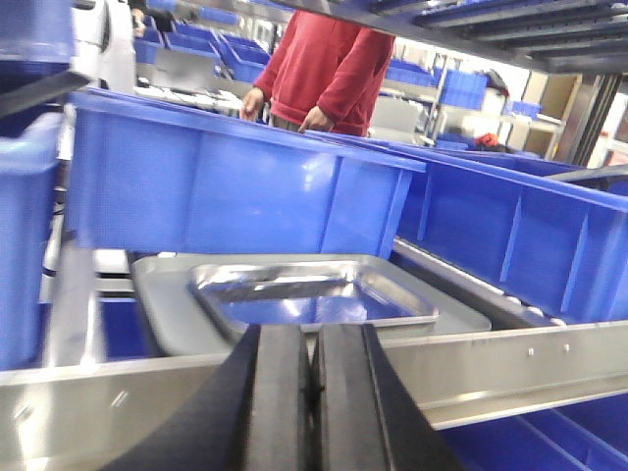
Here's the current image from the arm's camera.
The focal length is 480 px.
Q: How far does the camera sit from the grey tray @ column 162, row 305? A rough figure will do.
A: 0.46 metres.
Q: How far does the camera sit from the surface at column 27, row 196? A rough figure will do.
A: 0.31 metres.
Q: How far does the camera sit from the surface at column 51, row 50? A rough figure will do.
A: 0.66 metres.
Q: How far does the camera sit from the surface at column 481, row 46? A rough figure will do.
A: 1.26 metres.
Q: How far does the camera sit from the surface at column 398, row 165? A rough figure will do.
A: 0.70 metres.
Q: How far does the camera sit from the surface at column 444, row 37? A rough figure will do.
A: 1.21 metres.
